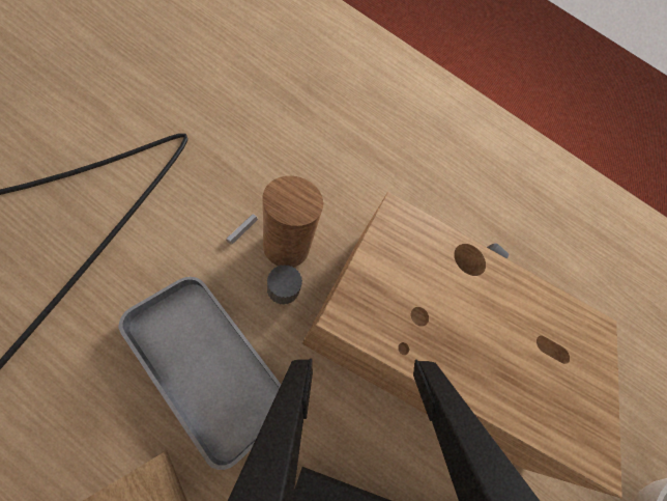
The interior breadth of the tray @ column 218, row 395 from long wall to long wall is 5.0 centimetres.
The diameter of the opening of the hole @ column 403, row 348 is 0.7 centimetres.
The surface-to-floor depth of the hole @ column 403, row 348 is 0.4 centimetres.
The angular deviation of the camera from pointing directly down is 30 deg.
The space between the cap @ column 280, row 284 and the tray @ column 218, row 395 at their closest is 3.0 centimetres.
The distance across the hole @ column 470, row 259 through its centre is 2.4 centimetres.
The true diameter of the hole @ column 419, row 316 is 1.1 centimetres.
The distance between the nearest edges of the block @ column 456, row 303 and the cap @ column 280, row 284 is 2.0 centimetres.
